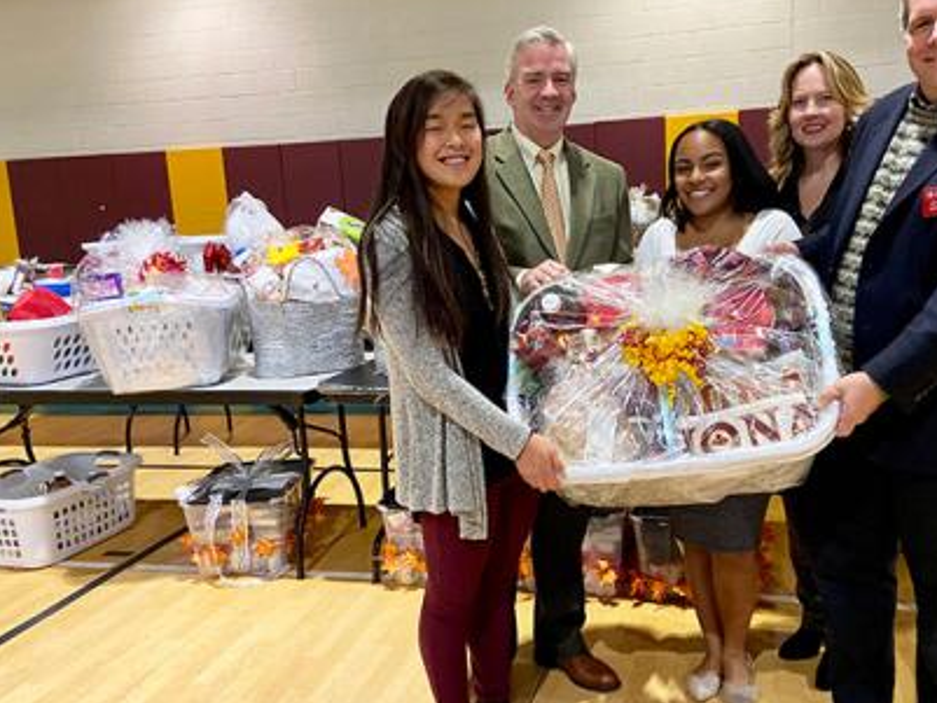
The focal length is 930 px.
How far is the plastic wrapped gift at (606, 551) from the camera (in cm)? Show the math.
Edge pixels: (609, 513), (603, 600)
True span ≈ 27.3 cm
Apparent span = √((609 - 603)² + (600 - 513)²) = 87 px
Distance from the camera = focal length · true span / apparent span = 930 · 27.3 / 87 = 291.8 cm
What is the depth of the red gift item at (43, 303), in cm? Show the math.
Edge pixels: (7, 313), (72, 308)
True span ≈ 23.3 cm
Apparent span = √((72 - 7)² + (313 - 308)²) = 65 px
Distance from the camera = focal length · true span / apparent span = 930 · 23.3 / 65 = 333.4 cm
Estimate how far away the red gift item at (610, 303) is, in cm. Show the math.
Edge pixels: (608, 273), (608, 328)
True span ≈ 11.0 cm
Apparent span = 328 - 273 = 55 px
Distance from the camera = focal length · true span / apparent span = 930 · 11.0 / 55 = 186.0 cm
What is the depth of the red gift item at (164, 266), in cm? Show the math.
Edge pixels: (141, 268), (186, 261)
True span ≈ 15.5 cm
Apparent span = √((186 - 141)² + (268 - 261)²) = 46 px
Distance from the camera = focal length · true span / apparent span = 930 · 15.5 / 46 = 313.4 cm
